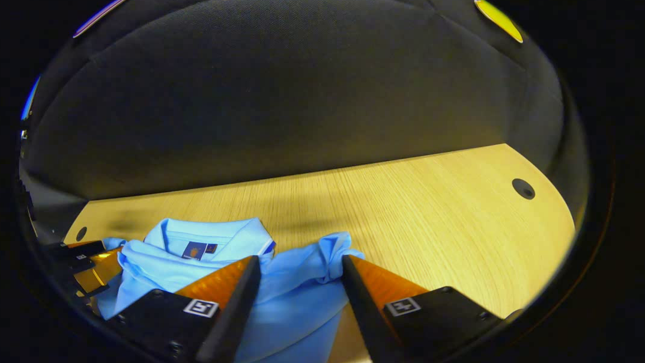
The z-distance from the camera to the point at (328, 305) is 111 millimeters.
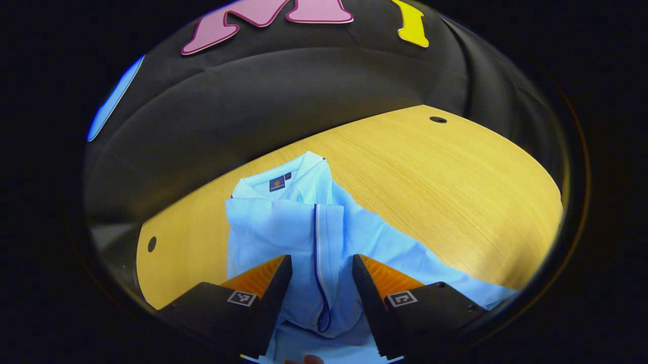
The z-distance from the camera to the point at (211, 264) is 159 millimeters.
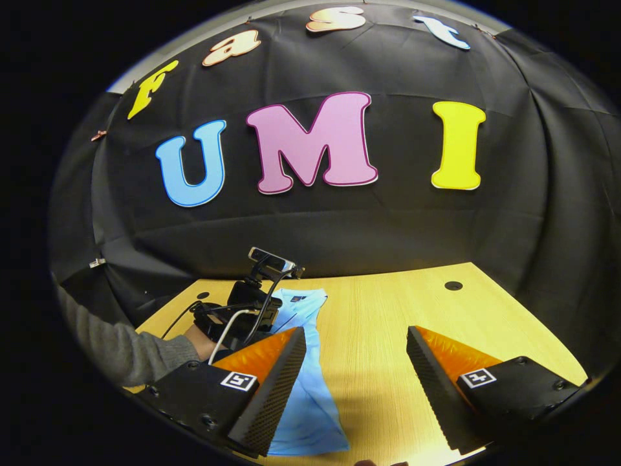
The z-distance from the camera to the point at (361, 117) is 448 millimeters.
